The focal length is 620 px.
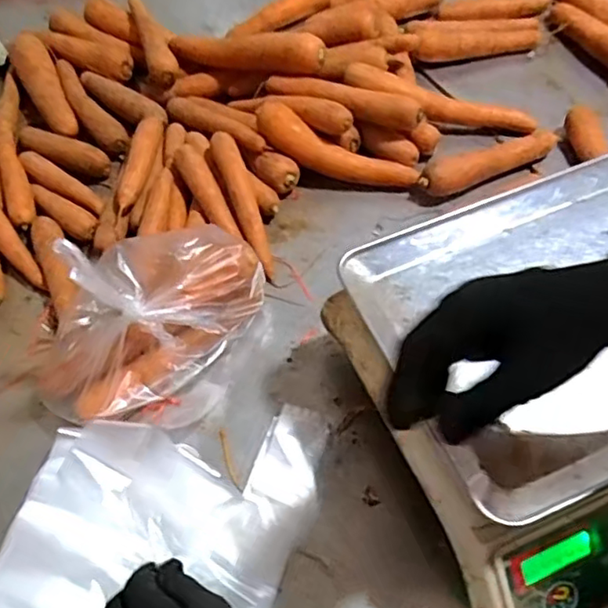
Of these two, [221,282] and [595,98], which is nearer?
[221,282]

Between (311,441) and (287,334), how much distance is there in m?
0.12

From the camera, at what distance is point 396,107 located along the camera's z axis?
72.1 cm

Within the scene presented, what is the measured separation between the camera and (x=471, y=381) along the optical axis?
0.33m

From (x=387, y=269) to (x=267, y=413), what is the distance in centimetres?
17.8

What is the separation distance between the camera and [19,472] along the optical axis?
1.783 ft

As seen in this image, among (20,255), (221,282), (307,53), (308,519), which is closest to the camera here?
(308,519)

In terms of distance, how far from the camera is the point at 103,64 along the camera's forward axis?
0.85 meters

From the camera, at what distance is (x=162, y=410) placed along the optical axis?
0.57 metres

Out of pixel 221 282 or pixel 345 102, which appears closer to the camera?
pixel 221 282

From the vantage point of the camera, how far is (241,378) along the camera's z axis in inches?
23.15

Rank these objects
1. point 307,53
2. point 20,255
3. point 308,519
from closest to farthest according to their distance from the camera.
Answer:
1. point 308,519
2. point 20,255
3. point 307,53

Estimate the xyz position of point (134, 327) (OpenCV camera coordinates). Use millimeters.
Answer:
(-154, 22, 550)

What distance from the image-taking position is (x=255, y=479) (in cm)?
52.6

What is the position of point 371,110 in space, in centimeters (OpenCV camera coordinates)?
(7.9, -22.6, 72.9)

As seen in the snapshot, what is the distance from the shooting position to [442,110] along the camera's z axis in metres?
0.76

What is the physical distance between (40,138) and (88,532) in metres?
0.50

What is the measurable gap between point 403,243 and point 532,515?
229mm

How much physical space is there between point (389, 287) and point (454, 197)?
25.1cm

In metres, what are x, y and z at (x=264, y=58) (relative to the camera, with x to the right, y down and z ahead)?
(-0.050, -0.305, 0.768)

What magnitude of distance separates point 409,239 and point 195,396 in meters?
0.24

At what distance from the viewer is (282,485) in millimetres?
508

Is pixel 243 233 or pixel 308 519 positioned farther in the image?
pixel 243 233
